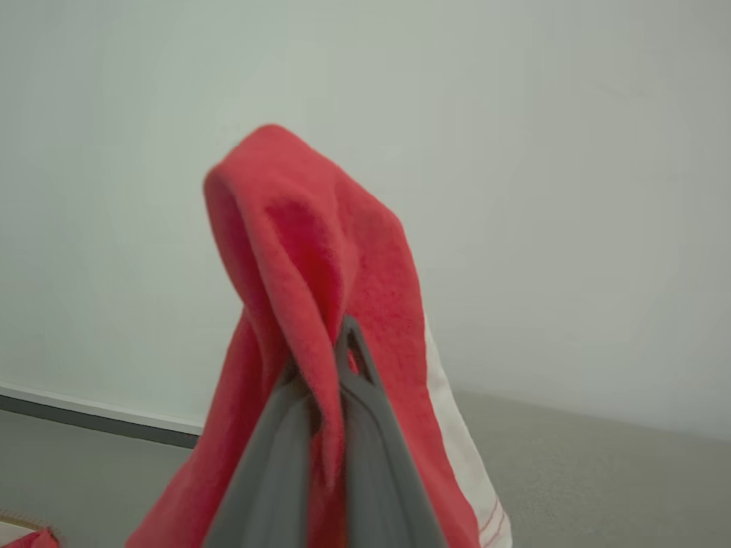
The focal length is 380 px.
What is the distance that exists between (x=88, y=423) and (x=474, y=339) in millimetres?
802

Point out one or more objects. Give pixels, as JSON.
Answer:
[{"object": "fabric", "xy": [307, 227]}]

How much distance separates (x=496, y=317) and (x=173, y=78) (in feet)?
2.154

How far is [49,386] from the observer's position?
2.228 ft

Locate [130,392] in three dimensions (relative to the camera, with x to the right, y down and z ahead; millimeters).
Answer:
(-472, 237, 689)

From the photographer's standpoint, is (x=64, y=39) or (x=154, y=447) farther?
(x=154, y=447)

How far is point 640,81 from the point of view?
587 mm

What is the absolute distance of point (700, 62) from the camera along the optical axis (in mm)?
580

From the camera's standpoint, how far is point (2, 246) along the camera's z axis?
2.001ft

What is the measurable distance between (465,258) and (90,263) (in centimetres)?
66.0

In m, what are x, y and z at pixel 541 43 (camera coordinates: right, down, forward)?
(0.253, -0.334, 0.570)

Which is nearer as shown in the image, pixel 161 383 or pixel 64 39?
pixel 64 39

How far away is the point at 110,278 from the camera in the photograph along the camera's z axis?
2.076 feet

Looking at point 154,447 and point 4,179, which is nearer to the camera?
point 4,179

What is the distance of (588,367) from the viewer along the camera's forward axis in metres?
0.704

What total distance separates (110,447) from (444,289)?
2.468ft

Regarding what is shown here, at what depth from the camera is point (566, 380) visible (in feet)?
2.327

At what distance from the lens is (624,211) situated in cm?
63.5
